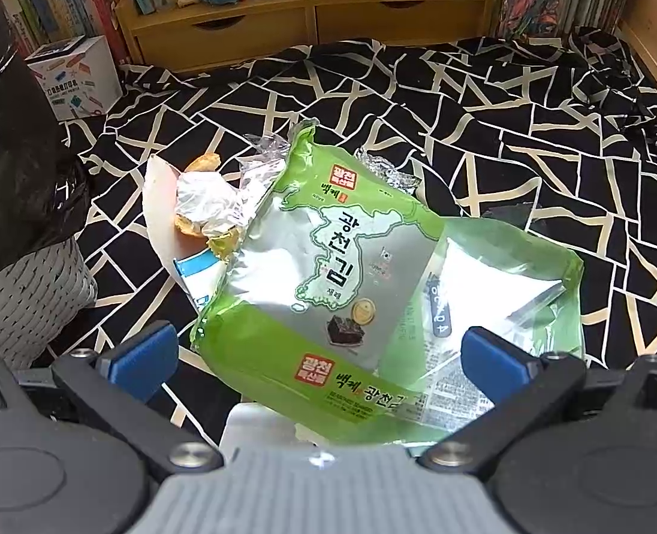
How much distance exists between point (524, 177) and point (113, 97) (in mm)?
521

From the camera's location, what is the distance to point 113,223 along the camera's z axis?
0.413 metres

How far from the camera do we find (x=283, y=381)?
9.63 inches

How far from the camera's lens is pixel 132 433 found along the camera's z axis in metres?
0.062

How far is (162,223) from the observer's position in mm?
355

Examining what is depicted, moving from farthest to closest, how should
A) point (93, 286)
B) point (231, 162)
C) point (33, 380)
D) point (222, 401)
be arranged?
point (231, 162) > point (93, 286) > point (222, 401) > point (33, 380)

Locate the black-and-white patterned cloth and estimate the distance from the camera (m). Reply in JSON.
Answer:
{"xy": [539, 149], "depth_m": 0.432}

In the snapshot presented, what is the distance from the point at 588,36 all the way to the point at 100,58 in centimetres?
67.5

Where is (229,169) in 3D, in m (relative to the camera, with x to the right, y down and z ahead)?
(-0.101, -0.098, 0.441)

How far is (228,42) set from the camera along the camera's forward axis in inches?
20.72

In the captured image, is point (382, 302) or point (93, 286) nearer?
point (382, 302)

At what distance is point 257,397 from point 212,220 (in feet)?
0.487

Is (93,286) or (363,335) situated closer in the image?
(363,335)

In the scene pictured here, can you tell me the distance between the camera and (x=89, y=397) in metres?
0.069

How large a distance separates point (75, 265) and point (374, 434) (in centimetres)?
26.0

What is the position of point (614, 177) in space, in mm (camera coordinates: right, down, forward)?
(306, -88, 401)

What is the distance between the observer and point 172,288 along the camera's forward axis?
368mm

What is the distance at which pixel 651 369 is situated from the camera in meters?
0.071

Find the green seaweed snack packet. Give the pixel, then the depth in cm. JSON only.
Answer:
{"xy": [347, 269], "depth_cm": 24.8}
